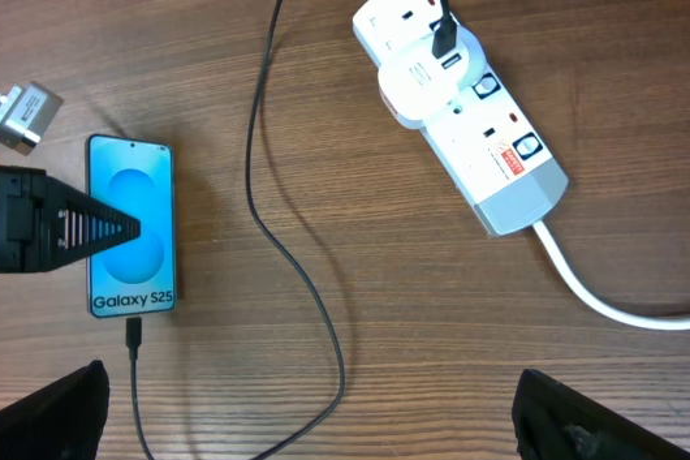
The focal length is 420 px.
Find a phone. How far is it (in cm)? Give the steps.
Position in the image: (130, 271)
Opposite edges: (129, 139), (131, 312)
Size in the image = sqrt((131 - 129)^2 + (312 - 139)^2) = 173 px
Physical size: about 14.4 cm
Distance = focal length * physical size / size in the image = 420 * 14.4 / 173 = 35.0 cm
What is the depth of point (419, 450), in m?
0.34
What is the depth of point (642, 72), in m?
0.31
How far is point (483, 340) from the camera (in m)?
0.33
